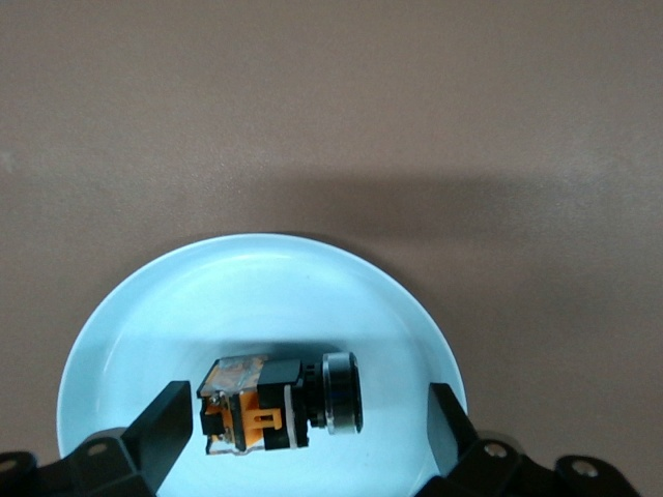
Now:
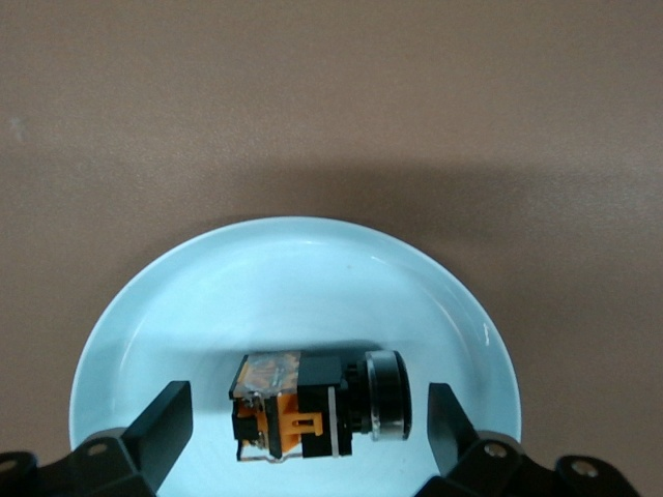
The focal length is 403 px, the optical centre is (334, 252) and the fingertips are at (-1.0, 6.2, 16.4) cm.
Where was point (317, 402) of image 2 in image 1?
[275, 399]
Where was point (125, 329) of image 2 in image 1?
[107, 337]
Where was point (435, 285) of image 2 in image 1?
[386, 293]
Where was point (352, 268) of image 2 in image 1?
[311, 278]
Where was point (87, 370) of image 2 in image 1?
[72, 374]
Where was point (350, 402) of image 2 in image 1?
[305, 398]
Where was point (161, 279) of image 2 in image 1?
[137, 292]
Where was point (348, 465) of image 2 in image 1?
[313, 459]
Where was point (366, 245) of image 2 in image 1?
[323, 258]
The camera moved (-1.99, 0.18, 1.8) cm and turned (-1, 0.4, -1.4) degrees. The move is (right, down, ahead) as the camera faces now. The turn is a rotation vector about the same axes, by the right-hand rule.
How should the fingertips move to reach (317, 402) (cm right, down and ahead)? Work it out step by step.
Match in image 1: (275, 399)
Lens distortion: small
Without the rotation = (275, 399) rotated by (1, -0.4, 1.4) degrees = (269, 390)
Shift in x = 269 - 317 = -48 px
Pixels from centre = 269 - 334 = -65 px
Depth = (focal length * move right - pixels from centre * move ahead) / shift = (403 * (-1.99) - (-65) * 1.8) / (-48) = (-801.97 - (-117)) / (-48) = -684.97 / (-48) = 14.3 cm
Right of the camera = (x - centre x) * depth / focal length = (317 - 334) * 14.3 / 403 = -0.6 cm
Down from the camera = (y - centre y) * depth / focal length = (402 - 252) * 14.3 / 403 = 5.3 cm
Offset = (right, down, depth) - fingertips = (-0.6, 5.3, 14.3) - (-1.0, 6.2, 16.4) = (0.4, -0.9, -2.1) cm
Between the fingers? maybe
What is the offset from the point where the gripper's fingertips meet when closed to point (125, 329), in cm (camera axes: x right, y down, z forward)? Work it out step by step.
Match in image 1: (107, 337)
Lens distortion: small
Without the rotation = (107, 337) rotated by (1, -0.4, 1.4) degrees = (102, 324)
Shift in x = 102 - 125 = -23 px
Pixels from centre = 102 - 334 = -232 px
Depth = (focal length * move right - pixels from centre * move ahead) / shift = (403 * (-1.99) - (-232) * 1.8) / (-23) = (-801.97 - (-417.6)) / (-23) = -384.37 / (-23) = 16.7 cm
Right of the camera = (x - centre x) * depth / focal length = (125 - 334) * 16.7 / 403 = -8.7 cm
Down from the camera = (y - centre y) * depth / focal length = (329 - 252) * 16.7 / 403 = 3.2 cm
Offset = (right, down, depth) - fingertips = (-8.7, 3.2, 16.7) - (-1.0, 6.2, 16.4) = (-7.7, -3.0, 0.3) cm
Between the fingers? no
